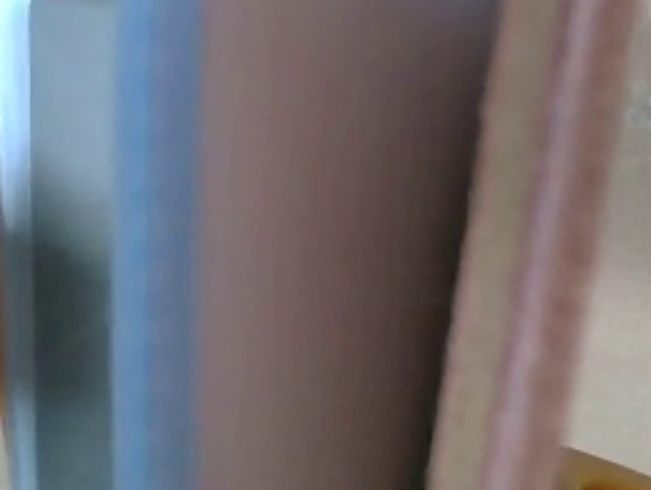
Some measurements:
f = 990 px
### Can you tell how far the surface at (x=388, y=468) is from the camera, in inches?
2.5 in

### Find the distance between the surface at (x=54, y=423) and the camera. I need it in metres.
0.133 m

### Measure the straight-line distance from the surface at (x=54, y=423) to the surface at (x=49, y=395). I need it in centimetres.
0.4 cm

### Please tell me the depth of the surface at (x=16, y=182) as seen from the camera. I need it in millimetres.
124 mm

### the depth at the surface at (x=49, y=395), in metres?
0.132 m

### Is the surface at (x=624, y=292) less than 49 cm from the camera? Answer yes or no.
yes

